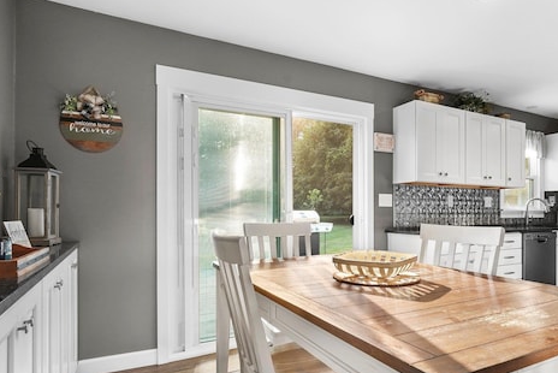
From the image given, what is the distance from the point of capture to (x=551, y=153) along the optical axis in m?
5.02

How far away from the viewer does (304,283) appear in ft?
5.07

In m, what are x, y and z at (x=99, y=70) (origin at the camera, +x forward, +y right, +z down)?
(2.75, -1.21, -0.78)

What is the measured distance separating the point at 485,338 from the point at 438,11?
2.40 meters

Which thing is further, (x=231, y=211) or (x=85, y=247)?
(x=231, y=211)

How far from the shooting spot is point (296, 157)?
15.3 feet

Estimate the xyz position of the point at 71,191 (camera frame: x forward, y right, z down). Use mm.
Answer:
(2623, -1349, 42)

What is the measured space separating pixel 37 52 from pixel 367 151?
2.69 metres

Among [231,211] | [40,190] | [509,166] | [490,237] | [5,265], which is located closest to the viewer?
[5,265]

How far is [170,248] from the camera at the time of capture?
2837 millimetres

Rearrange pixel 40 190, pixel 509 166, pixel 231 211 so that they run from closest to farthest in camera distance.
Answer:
1. pixel 40 190
2. pixel 231 211
3. pixel 509 166

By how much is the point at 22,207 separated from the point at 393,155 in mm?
3127

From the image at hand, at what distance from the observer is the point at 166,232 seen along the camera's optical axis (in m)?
2.83

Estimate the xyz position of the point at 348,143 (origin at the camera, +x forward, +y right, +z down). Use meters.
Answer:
(4.43, 0.82, -0.50)

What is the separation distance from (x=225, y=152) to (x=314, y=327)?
87.5 inches

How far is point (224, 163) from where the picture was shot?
3.15 metres

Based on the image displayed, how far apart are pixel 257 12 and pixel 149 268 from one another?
196 centimetres

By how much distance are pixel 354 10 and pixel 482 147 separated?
2.41 metres

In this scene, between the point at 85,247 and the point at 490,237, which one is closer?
the point at 490,237

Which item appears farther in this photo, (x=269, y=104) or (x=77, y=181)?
(x=269, y=104)

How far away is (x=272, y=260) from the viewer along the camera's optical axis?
2199 millimetres

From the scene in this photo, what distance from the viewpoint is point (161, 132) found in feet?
9.38

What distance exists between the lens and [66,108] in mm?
2627
